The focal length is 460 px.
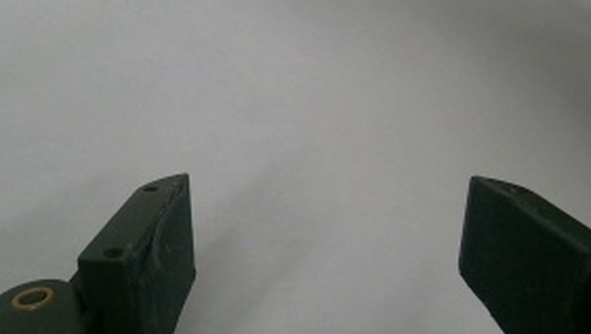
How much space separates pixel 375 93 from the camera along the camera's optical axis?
198 millimetres

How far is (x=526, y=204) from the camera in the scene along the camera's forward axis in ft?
0.281

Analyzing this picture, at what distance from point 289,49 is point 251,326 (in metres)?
0.113

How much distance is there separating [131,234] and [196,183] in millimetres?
73

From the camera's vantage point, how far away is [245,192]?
0.150 meters

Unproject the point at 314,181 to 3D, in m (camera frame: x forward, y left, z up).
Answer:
(0.163, -0.007, -0.005)

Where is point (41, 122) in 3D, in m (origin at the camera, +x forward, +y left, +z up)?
(0.134, 0.076, 0.013)

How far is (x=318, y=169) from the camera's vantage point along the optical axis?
0.546 ft

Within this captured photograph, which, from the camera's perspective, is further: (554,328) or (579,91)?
(579,91)

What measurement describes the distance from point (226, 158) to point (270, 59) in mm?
52

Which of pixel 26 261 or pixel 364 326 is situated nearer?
pixel 26 261

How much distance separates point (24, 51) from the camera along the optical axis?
0.143 metres

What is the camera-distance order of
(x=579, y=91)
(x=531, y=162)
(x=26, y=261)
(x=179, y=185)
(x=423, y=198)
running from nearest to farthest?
1. (x=179, y=185)
2. (x=26, y=261)
3. (x=423, y=198)
4. (x=531, y=162)
5. (x=579, y=91)

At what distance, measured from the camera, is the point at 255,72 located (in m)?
0.178

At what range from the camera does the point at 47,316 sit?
0.060 meters

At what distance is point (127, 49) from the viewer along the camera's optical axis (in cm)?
15.9

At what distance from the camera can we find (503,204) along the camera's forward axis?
9.0 centimetres

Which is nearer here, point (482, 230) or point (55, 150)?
point (482, 230)

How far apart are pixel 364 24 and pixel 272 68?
0.062 metres

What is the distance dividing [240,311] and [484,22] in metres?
0.217

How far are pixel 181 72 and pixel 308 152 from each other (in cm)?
5.3

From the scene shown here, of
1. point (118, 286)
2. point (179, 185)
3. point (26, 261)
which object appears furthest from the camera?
point (26, 261)

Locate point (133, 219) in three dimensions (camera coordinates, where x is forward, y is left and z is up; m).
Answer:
(0.077, 0.028, -0.009)
